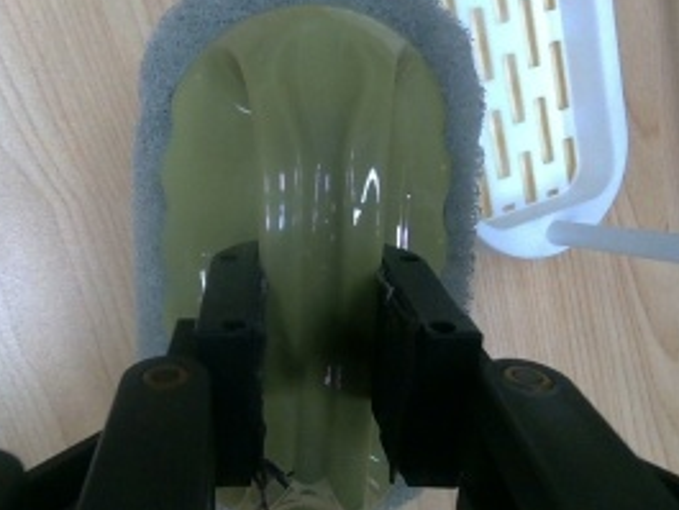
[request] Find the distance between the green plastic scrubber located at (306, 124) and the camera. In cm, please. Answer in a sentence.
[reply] Relative to the camera, the green plastic scrubber located at (306, 124) sits at a depth of 9.0 cm.
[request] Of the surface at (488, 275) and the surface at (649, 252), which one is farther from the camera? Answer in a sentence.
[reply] Of the surface at (649, 252) and the surface at (488, 275), the one sitting further away is the surface at (488, 275).
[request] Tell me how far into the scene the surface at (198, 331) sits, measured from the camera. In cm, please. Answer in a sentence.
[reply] The distance between the camera and the surface at (198, 331) comes out to 7.4 cm.
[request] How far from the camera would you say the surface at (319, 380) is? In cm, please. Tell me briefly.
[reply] The depth of the surface at (319, 380) is 9.3 cm.
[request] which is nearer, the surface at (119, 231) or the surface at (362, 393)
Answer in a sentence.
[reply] In this photo, of the surface at (119, 231) and the surface at (362, 393), the one closer to the camera is the surface at (362, 393).
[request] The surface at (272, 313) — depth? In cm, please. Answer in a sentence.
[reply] The range from the camera to the surface at (272, 313) is 9.1 cm.
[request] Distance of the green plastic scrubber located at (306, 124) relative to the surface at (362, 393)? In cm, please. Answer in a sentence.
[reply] The surface at (362, 393) and the green plastic scrubber located at (306, 124) sit about 4.6 cm from each other.
